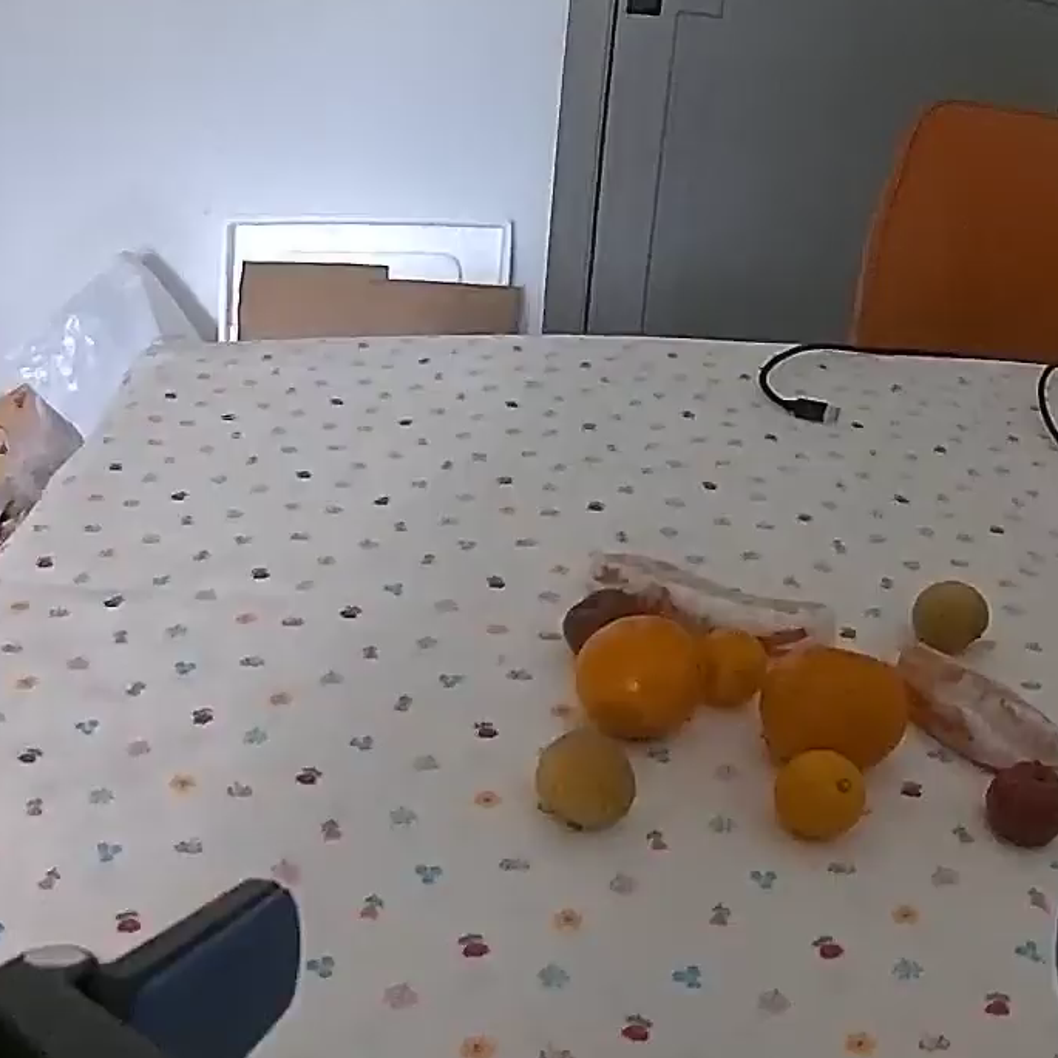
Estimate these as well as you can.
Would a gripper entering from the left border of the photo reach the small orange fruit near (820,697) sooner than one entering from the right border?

No

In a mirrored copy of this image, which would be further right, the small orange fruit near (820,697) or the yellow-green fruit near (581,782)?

The yellow-green fruit

